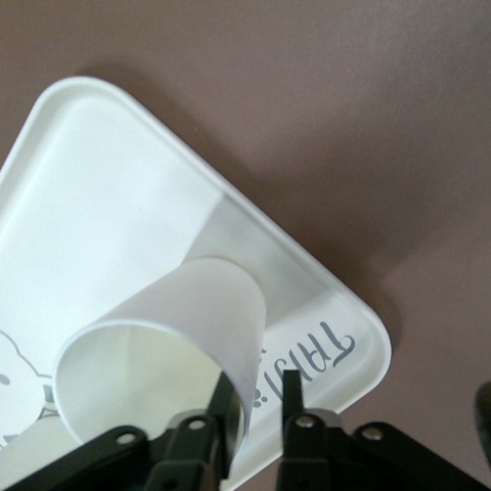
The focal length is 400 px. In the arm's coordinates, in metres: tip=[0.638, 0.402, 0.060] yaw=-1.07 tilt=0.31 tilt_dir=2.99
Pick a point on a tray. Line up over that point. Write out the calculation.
Tray: at (102, 202)
Going straight down, the gripper lands at: (284, 319)
Gap right in the image ~ -0.097 m
Gap up in the image ~ 0.063 m
Image right, in the arm's axes = (cos(yaw), sin(yaw)) = (cos(-1.07), sin(-1.07)) = (0.480, -0.877)
Image up, in the arm's axes = (-sin(yaw), cos(yaw)) = (0.877, 0.480)
Move = gap right * image right + gap up * image up = -0.097 * (0.480, -0.877) + 0.063 * (0.877, 0.480) = (0.009, 0.115) m
Goal = tip + move = (0.638, 0.402) + (0.009, 0.115) = (0.647, 0.517) m
Length of the move = sqrt(0.009**2 + 0.115**2) = 0.115 m
Lined up already (within 0.02 m)? 0.115 >= 0.02, so no
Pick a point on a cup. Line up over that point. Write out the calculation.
Cup: at (145, 365)
Going straight down, the gripper lands at: (284, 319)
Gap right in the image ~ -0.062 m
Gap up in the image ~ -0.009 m
Image right, in the arm's axes = (cos(yaw), sin(yaw)) = (cos(-1.07), sin(-1.07)) = (0.480, -0.877)
Image up, in the arm's axes = (-sin(yaw), cos(yaw)) = (0.877, 0.480)
Move = gap right * image right + gap up * image up = -0.062 * (0.480, -0.877) + (-0.009) * (0.877, 0.480) = (-0.038, 0.050) m
Goal = tip + move = (0.638, 0.402) + (-0.038, 0.050) = (0.600, 0.452) m
Length of the move = sqrt((-0.038)**2 + 0.050**2) = 0.063 m
Lined up already (within 0.02 m)? 0.063 >= 0.02, so no
